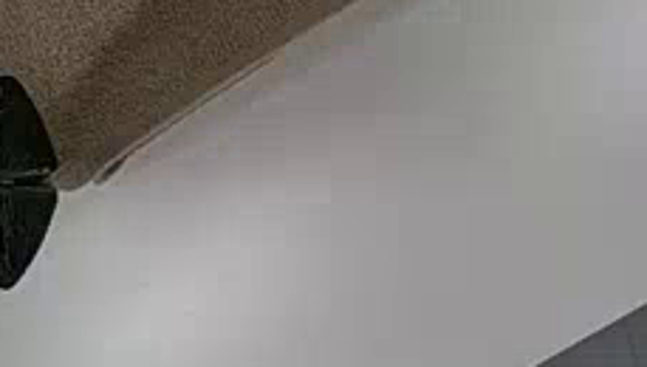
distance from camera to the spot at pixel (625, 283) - 365 mm
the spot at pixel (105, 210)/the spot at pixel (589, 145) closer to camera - the spot at pixel (105, 210)
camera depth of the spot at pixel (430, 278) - 323 mm
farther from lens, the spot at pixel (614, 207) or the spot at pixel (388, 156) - the spot at pixel (614, 207)
